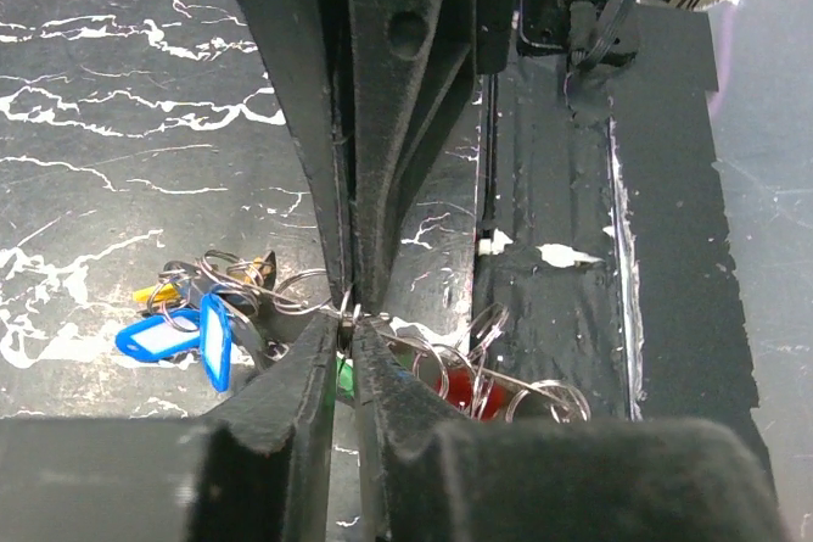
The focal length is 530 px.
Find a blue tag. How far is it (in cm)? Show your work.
Position in the image: (150, 341)
Endpoints: (153, 317), (167, 356)
Size in the image = sqrt((167 - 153)**2 + (356 - 317)**2) = 41 px
Real size ~ 1.8 cm
Depth = focal length * real size / size in the image = 530 * 1.8 / 41 = 23.3 cm
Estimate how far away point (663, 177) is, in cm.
27.5
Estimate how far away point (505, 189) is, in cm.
27.7
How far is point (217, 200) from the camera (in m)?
0.272
